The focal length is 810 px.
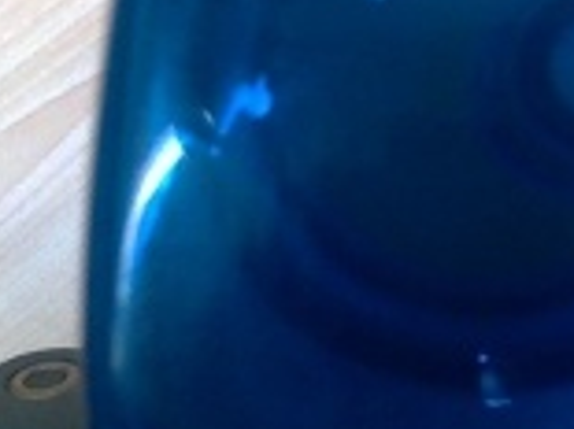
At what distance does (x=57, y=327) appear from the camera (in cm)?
20.5

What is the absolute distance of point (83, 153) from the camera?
0.21 metres

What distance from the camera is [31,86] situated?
213 mm

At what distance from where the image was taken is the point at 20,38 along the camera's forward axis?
0.707ft

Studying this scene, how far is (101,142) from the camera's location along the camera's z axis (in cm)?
20.5
